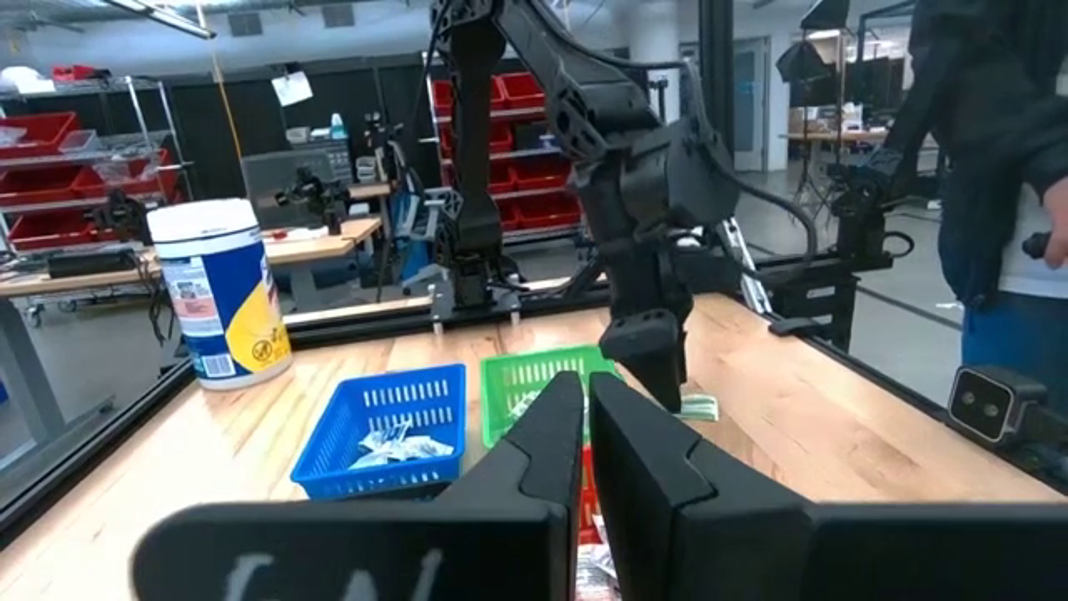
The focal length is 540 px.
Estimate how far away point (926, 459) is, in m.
0.38
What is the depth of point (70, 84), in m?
3.05
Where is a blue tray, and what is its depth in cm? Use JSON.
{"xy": [421, 394], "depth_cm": 47.9}
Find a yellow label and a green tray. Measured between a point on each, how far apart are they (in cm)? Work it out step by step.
Yellow label: pixel (257, 336), depth ≈ 60.5 cm
Green tray: pixel (518, 374), depth ≈ 49.1 cm
Gap in the image plane ≈ 29.9 cm
Depth gap = 60.5 − 49.1 = 11.4 cm
Straight-line distance = √(gap in the image plane² + depth gap²) = √(29.9² + 11.4²) = 32.0 cm
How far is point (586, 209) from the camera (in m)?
0.44
